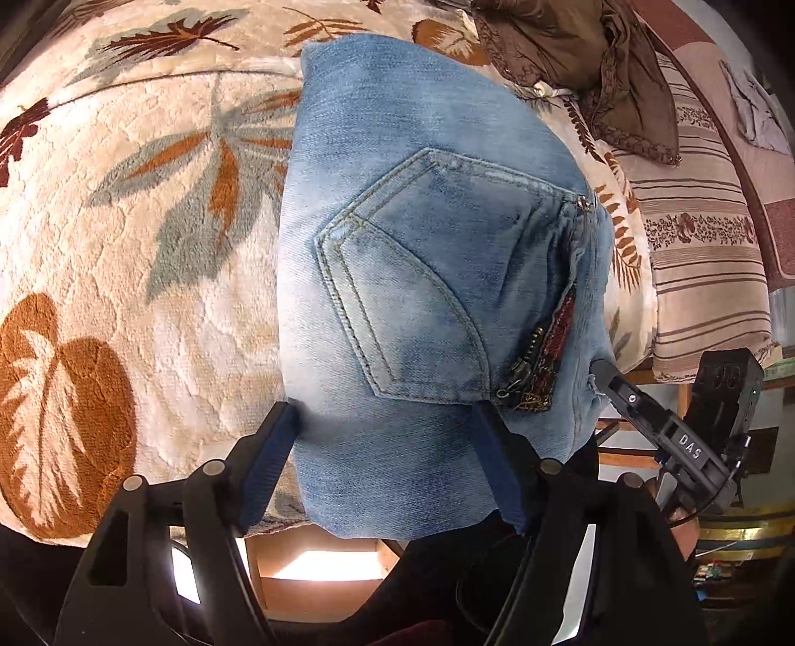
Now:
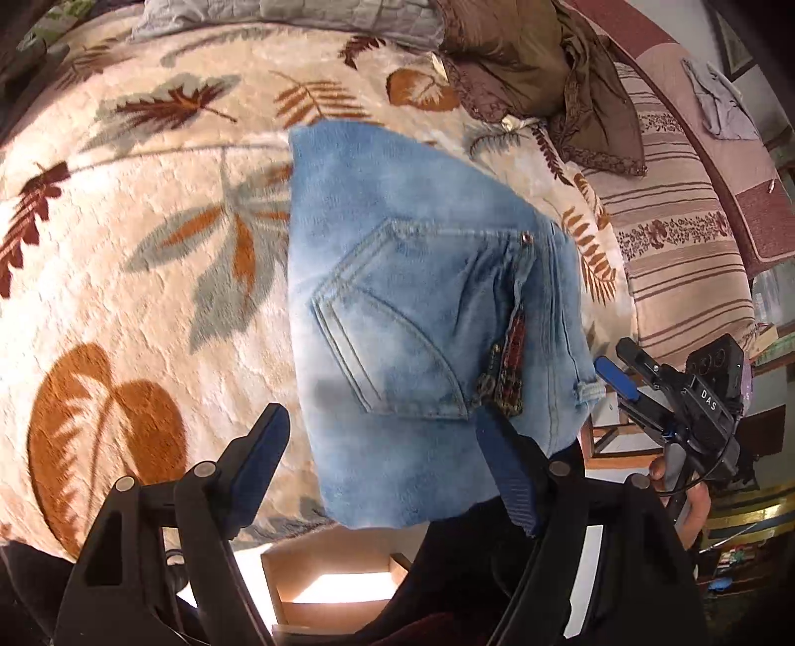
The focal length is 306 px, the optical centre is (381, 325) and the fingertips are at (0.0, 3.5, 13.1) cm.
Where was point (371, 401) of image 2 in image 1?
[381, 380]
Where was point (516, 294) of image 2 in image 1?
[573, 268]
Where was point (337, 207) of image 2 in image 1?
[359, 126]
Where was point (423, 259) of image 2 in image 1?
[465, 203]
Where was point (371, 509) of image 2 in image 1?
[369, 515]
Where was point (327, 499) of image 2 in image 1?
[310, 500]
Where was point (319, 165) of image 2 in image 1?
[339, 77]
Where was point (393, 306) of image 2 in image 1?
[422, 257]
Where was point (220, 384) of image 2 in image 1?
[178, 345]
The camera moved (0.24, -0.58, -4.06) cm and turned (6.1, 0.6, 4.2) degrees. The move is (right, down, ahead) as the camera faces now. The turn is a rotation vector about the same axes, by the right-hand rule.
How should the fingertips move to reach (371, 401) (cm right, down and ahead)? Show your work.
In image 1: (381, 380)
Lens distortion: small
With the camera's turn undone = (381, 380) rotated by (-6.1, -0.6, -4.2) degrees = (383, 414)
Parallax in y = 414 - 401 = 13 px
Pixels from centre = 414 - 325 = 89 px
Depth = (focal length · move down - pixels from centre · move ahead) / parallax = (306 · (-0.58) - 89 · (-4.06)) / 13 = (-177.48 - (-361.34)) / 13 = 183.86 / 13 = 14.1 cm
Right of the camera = (x - centre x) · depth / focal length = (371 - 381) · 14.1 / 306 = -0.5 cm
Down from the camera = (y - centre y) · depth / focal length = (401 - 325) · 14.1 / 306 = 3.5 cm
Offset = (right, down, depth) - fingertips = (-0.5, 3.5, 14.1) - (0.0, 3.5, 13.1) = (-0.5, 0.0, 1.0) cm
Between the fingers? maybe
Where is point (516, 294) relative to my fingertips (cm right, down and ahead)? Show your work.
In image 1: (573, 268)
Lens distortion: too large to triangulate
Depth ≈ 16.6 cm
Right of the camera ≈ 7.9 cm
Down from the camera ≈ -1.8 cm
Offset = (right, down, depth) - fingertips = (7.9, -1.8, 16.6) - (0.0, 3.5, 13.1) = (7.9, -5.3, 3.5) cm
Between the fingers? no
